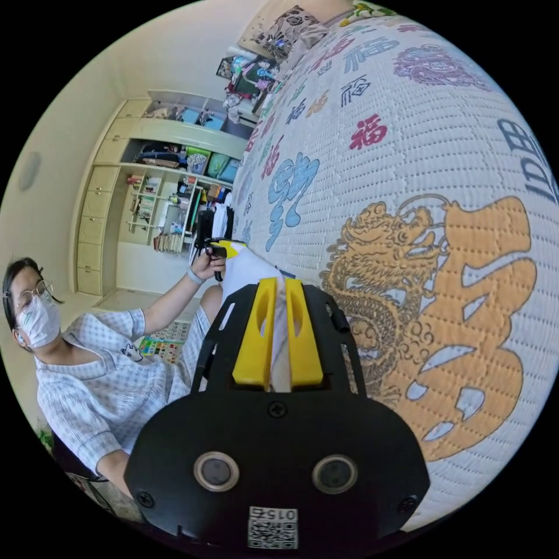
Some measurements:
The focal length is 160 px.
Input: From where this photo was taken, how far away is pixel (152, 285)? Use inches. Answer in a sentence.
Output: The camera sees pixel (152, 285) at a depth of 86.8 inches.
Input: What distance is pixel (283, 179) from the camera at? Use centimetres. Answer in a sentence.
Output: Pixel (283, 179) appears at a camera distance of 22.6 centimetres.
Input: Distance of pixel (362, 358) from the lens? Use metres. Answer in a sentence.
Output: Pixel (362, 358) appears at a camera distance of 0.094 metres.
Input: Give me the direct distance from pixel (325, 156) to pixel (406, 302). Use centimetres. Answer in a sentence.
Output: Pixel (325, 156) and pixel (406, 302) are 16.8 centimetres apart.
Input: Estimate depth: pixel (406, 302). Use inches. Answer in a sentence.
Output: From where the picture was taken, pixel (406, 302) is about 2.9 inches away.
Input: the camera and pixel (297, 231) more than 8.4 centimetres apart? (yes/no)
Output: yes
